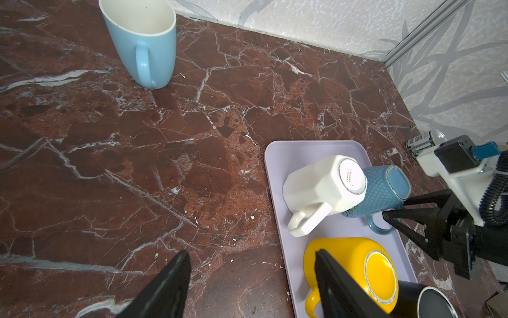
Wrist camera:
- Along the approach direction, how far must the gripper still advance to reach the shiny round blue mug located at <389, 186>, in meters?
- Roughly 0.155 m.
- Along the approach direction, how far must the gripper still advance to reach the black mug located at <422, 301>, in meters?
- Roughly 0.058 m.
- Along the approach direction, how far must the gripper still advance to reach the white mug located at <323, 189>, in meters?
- Roughly 0.132 m.
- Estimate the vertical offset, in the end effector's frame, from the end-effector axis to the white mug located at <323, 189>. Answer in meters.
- You'd move 0.053 m down.
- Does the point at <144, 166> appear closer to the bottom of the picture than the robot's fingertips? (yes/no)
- No.
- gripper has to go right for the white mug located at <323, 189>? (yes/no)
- yes
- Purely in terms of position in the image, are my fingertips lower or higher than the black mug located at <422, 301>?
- In the image, the fingertips appear higher than the black mug located at <422, 301>.
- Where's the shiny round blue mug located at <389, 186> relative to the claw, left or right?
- I'd say right.
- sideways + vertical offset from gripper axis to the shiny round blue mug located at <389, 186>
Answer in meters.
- You'd move 0.204 m right and 0.065 m down.
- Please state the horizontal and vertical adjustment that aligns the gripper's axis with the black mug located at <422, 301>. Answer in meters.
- Move the gripper 0.211 m right and 0.159 m down.
